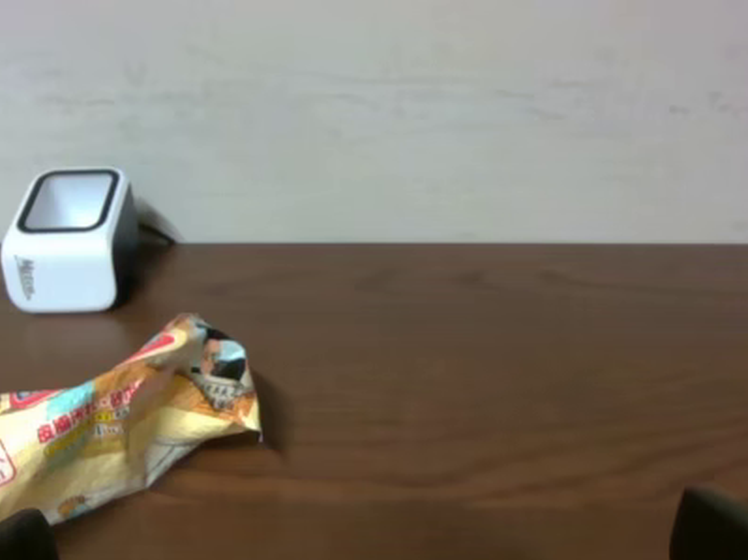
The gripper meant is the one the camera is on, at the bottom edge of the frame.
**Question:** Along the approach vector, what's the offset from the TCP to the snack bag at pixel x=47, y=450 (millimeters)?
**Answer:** 152

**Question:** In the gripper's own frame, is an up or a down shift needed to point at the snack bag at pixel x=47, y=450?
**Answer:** down

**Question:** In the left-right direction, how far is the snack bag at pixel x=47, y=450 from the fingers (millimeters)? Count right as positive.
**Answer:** -136

